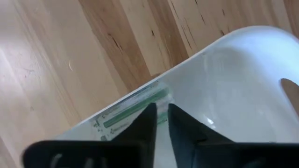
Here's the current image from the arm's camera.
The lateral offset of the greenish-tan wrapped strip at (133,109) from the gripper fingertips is three centimetres to the left.
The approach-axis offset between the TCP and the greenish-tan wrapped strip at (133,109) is six centimetres.
